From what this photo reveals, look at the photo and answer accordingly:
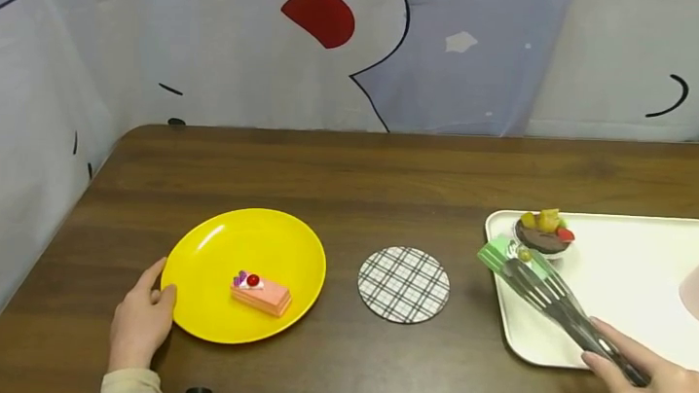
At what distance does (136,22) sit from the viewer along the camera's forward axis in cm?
66.9

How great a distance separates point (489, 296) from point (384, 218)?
0.17 meters

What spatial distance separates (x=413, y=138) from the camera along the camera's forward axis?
2.663 feet

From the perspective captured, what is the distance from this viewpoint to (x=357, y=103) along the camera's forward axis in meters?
0.77

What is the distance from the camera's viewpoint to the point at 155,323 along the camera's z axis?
50.7cm

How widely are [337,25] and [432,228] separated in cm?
33.9

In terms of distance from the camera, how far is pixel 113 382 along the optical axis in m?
0.46

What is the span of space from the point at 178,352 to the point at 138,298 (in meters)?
0.08

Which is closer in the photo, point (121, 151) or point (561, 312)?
point (561, 312)

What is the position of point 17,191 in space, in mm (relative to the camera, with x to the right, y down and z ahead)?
(-429, -8, 606)

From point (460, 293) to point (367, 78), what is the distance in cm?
37.1

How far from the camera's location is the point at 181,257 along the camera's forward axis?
23.52 inches

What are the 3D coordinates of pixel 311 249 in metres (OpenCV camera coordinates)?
(-0.048, 0.072, 0.613)

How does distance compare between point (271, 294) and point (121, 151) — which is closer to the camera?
point (271, 294)

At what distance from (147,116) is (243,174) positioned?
229 millimetres

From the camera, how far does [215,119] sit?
0.82 m

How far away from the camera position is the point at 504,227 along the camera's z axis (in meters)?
0.64

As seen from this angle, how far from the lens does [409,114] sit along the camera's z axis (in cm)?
79.1

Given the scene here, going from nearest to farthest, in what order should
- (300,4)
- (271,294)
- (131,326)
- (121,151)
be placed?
1. (131,326)
2. (271,294)
3. (300,4)
4. (121,151)

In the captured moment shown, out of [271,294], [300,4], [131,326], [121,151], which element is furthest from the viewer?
[121,151]

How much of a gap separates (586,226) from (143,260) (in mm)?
589

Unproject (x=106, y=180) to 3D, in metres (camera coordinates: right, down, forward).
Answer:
(-0.383, -0.029, 0.740)

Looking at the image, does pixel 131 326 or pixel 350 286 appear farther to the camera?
pixel 350 286
